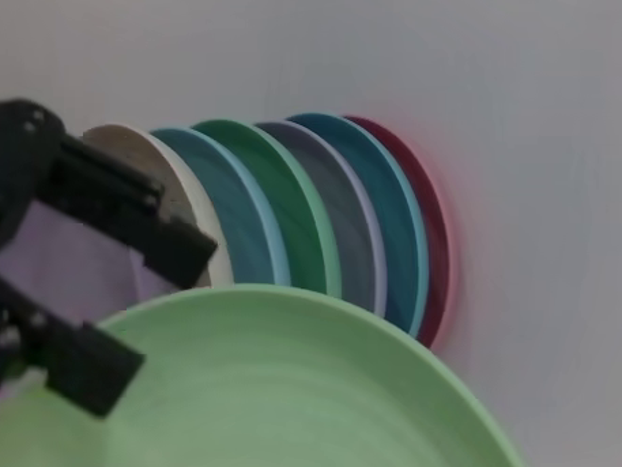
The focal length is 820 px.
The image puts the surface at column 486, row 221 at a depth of 526 mm.
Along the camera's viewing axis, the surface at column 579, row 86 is 464 mm out.
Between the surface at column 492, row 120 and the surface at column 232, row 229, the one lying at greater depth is the surface at column 492, row 120.
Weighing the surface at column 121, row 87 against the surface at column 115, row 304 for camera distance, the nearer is the surface at column 115, row 304.
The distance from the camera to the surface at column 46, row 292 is 484 mm.
